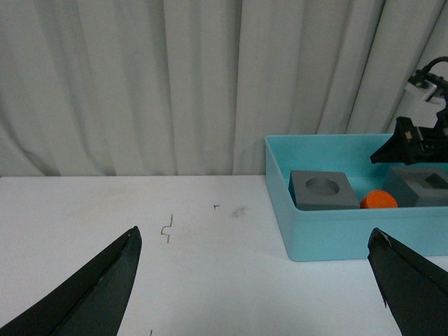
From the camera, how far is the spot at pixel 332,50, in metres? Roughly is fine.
0.48 m.
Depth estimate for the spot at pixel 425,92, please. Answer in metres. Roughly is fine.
The depth is 0.35 m.
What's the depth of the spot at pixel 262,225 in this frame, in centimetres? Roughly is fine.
48 cm.
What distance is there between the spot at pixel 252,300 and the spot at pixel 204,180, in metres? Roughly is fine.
About 0.29 m.
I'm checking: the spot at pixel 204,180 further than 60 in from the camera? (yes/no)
no
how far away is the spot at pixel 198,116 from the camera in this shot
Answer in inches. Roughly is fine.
Approximately 21 in.
